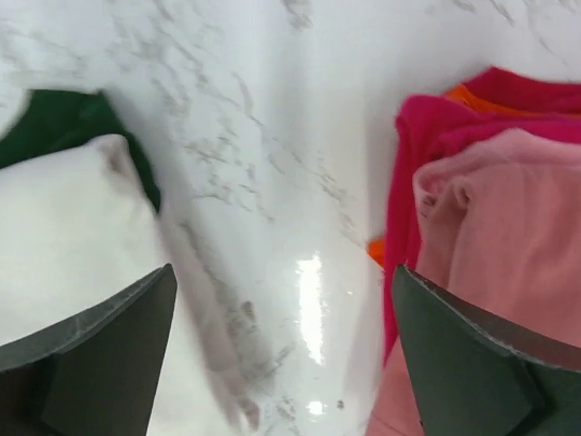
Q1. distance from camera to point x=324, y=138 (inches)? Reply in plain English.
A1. Point x=324, y=138 is at a depth of 10.8 inches.

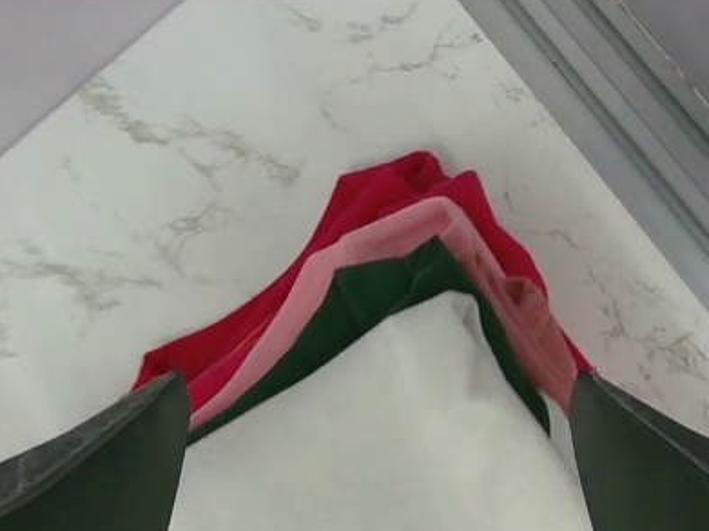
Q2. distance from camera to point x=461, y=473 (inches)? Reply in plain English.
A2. Point x=461, y=473 is at a depth of 8.7 inches.

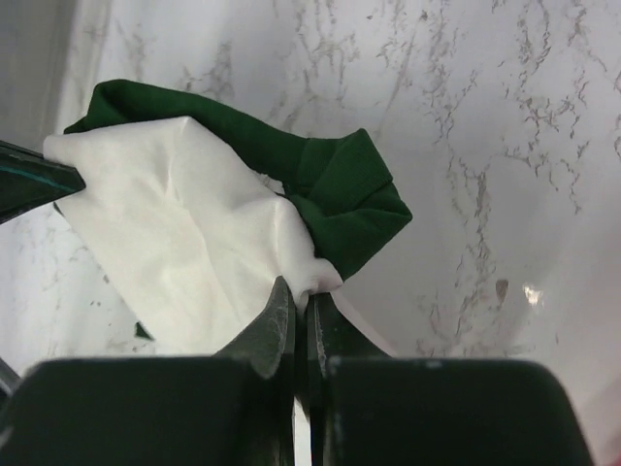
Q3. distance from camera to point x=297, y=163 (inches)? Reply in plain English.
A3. Point x=297, y=163 is at a depth of 7.5 inches.

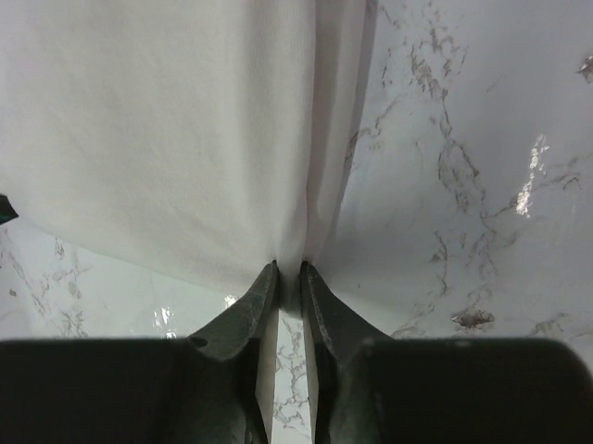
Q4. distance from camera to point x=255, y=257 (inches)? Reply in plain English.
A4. Point x=255, y=257 is at a depth of 6.4 inches.

